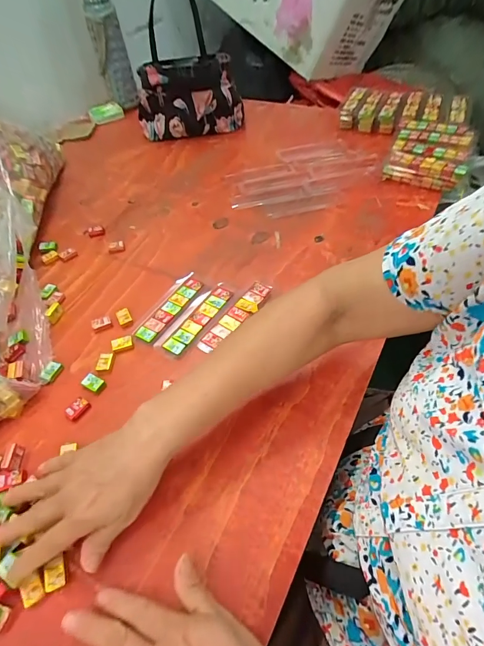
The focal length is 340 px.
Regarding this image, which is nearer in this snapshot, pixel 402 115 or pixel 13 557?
pixel 13 557

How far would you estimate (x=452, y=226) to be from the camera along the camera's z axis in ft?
0.758

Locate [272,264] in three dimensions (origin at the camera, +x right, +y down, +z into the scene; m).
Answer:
(0.046, -0.083, 0.520)

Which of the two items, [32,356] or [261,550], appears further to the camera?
[32,356]

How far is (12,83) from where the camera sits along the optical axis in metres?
1.346

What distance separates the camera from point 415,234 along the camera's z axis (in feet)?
0.848

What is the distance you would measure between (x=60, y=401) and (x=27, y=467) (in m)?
0.075

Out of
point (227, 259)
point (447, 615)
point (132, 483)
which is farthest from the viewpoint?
point (227, 259)

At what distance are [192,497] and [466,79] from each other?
1.385 meters

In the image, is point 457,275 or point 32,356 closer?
point 457,275

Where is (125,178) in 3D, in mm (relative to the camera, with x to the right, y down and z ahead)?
(-232, -281, 713)

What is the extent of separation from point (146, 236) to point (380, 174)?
422 mm

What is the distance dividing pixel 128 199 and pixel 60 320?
29.6cm

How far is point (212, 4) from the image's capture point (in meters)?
0.994

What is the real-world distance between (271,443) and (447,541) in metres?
0.176

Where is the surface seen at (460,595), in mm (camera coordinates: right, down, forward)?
(118, 147, 171)

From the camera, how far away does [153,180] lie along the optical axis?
695 mm

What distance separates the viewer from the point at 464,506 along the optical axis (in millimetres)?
191

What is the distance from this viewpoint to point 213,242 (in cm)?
56.2

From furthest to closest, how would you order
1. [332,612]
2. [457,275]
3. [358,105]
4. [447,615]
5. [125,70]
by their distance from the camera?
[125,70] → [358,105] → [332,612] → [457,275] → [447,615]

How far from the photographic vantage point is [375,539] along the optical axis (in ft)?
0.852

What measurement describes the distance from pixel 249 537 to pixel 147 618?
0.323ft

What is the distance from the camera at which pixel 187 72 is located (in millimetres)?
691
